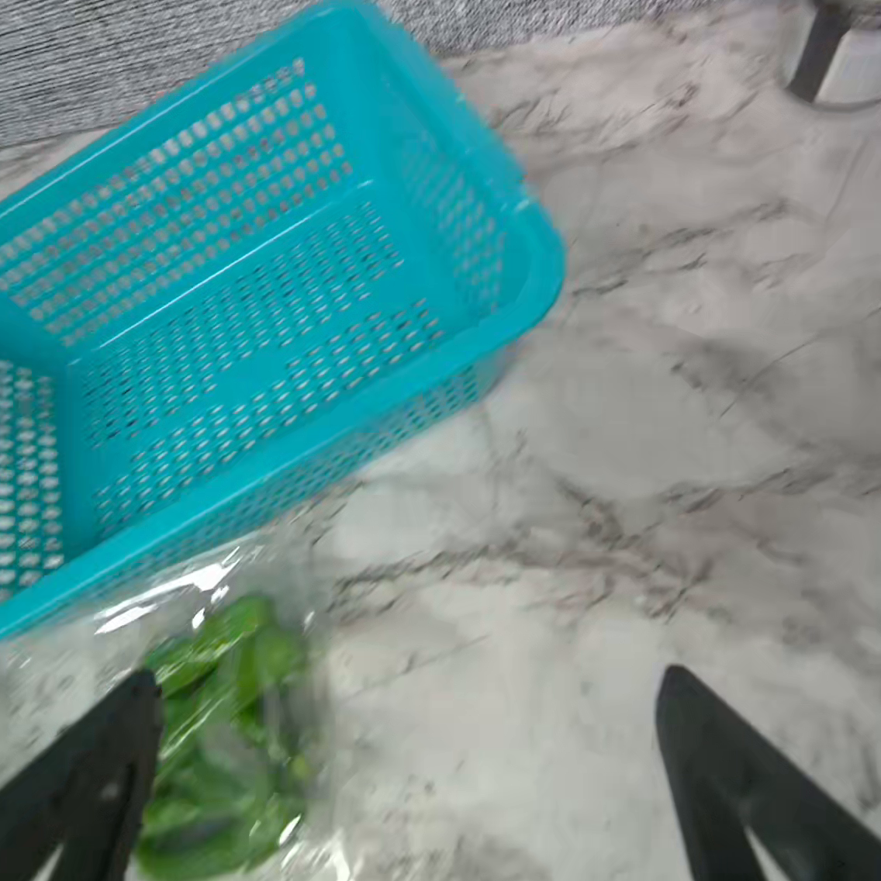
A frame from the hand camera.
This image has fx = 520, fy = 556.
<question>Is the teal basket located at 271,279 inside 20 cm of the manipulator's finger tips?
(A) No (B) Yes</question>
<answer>A</answer>
